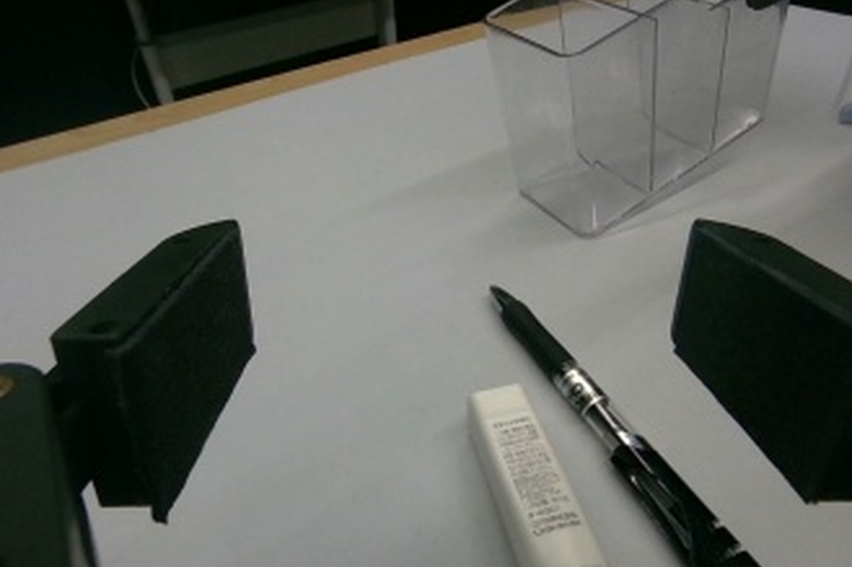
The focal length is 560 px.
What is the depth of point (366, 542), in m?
0.172
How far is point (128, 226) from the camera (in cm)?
31.8
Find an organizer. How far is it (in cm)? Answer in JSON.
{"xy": [638, 99], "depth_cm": 24.5}
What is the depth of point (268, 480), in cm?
19.0
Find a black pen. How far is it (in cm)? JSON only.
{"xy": [620, 438], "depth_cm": 18.5}
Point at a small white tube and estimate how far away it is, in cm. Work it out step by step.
Location: (537, 485)
Endpoints: (498, 511), (566, 480)
Size in pixels = sqrt((566 - 498)^2 + (511 - 480)^2) = 75 px
Real size: about 2.2 cm
Depth = focal length * real size / size in pixels = 560 * 2.2 / 75 = 16.4 cm
